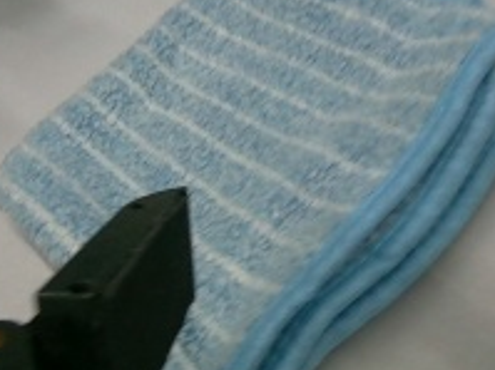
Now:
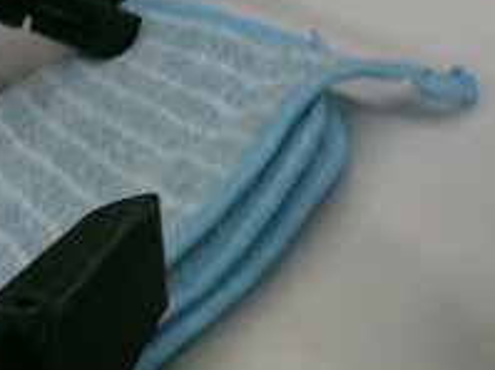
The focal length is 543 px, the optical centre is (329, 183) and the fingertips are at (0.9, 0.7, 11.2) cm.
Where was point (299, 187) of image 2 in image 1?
[484, 154]
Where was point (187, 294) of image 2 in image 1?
[380, 264]
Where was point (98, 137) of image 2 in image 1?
[242, 98]
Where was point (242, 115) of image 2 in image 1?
[409, 76]
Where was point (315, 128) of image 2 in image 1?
out of view
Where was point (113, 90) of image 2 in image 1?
[247, 48]
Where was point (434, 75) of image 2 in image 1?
out of view
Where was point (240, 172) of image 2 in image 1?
[430, 135]
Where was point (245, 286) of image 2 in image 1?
[432, 258]
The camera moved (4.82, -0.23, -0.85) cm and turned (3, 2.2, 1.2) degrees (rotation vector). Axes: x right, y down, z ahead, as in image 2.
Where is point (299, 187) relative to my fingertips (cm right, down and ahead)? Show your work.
Match in image 1: (484, 154)
Lens distortion: small
With the camera's turn undone = (484, 154) rotated by (-3, -2.2, -1.2) degrees = (461, 180)
Shift in x = 461 - 299 = 162 px
Pixels from centre = 461 - 329 = 132 px
Depth = (focal length * move right - pixels from centre * move ahead) / shift = (543 * 4.82 - 132 * (-0.85)) / 162 = (2617.26 - (-112.2)) / 162 = 2729.46 / 162 = 16.8 cm
Right of the camera = (x - centre x) * depth / focal length = (299 - 329) * 16.8 / 543 = -0.9 cm
Down from the camera = (y - centre y) * depth / focal length = (187 - 183) * 16.8 / 543 = 0.1 cm
Offset = (right, down, depth) - fingertips = (-0.9, 0.1, 16.8) - (0.9, 0.7, 11.2) = (-1.8, -0.6, 5.6) cm
Between the fingers? no
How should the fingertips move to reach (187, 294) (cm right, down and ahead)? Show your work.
Match in image 1: (380, 264)
Lens distortion: small
With the camera's turn undone = (380, 264) rotated by (-3, -2.2, -1.2) degrees = (361, 292)
Shift in x = 361 - 187 = 174 px
Pixels from centre = 361 - 329 = 32 px
Depth = (focal length * move right - pixels from centre * move ahead) / shift = (543 * 4.82 - 32 * (-0.85)) / 174 = (2617.26 - (-27.2)) / 174 = 2644.46 / 174 = 15.2 cm
Right of the camera = (x - centre x) * depth / focal length = (187 - 329) * 15.2 / 543 = -4.0 cm
Down from the camera = (y - centre y) * depth / focal length = (294 - 183) * 15.2 / 543 = 3.1 cm
Offset = (right, down, depth) - fingertips = (-4.0, 3.1, 15.2) - (0.9, 0.7, 11.2) = (-4.9, 2.4, 4.0) cm
Between the fingers? no
